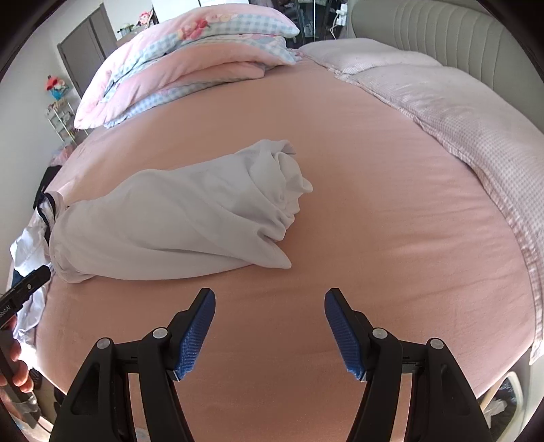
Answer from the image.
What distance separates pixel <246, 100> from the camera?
16.0 in.
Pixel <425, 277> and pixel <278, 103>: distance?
15.5 in.
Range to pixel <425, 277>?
5.2 in.
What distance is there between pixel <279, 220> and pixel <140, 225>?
4.9 in.
